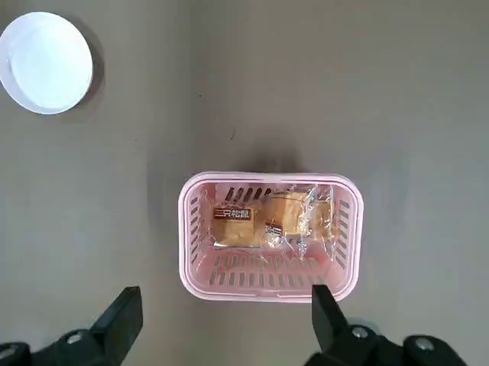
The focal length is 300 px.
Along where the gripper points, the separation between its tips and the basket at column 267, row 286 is 31.9 centimetres.
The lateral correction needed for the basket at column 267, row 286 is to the right.
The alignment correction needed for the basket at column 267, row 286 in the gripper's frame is 4.4 centimetres to the right and 15.3 centimetres down.
